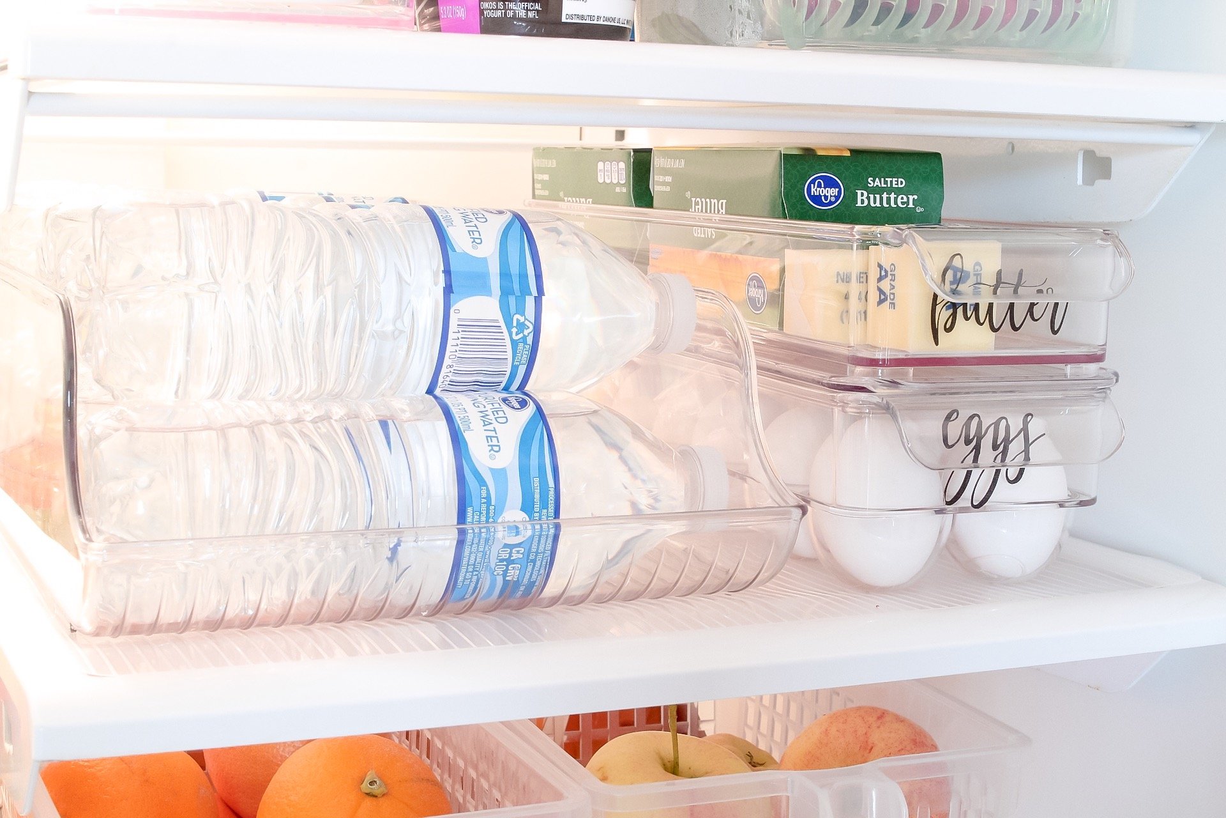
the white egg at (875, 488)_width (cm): 4.5
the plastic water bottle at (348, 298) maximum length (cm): 20.8
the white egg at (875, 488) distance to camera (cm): 63.4
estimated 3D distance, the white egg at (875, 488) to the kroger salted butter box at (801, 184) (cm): 11.3
